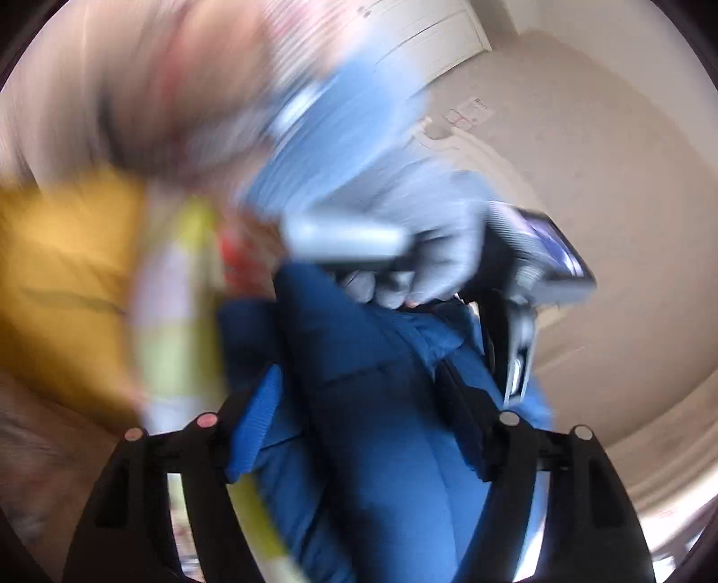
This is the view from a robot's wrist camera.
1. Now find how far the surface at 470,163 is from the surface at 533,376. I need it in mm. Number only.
1189
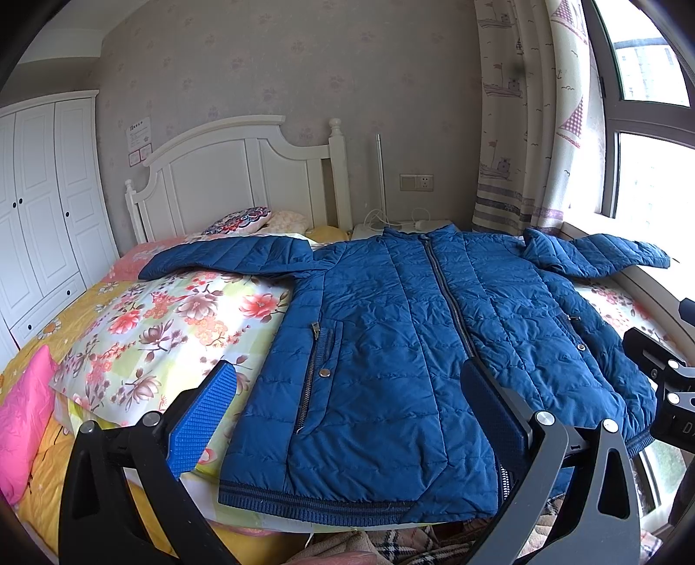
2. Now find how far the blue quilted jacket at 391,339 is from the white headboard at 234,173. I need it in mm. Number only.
1314
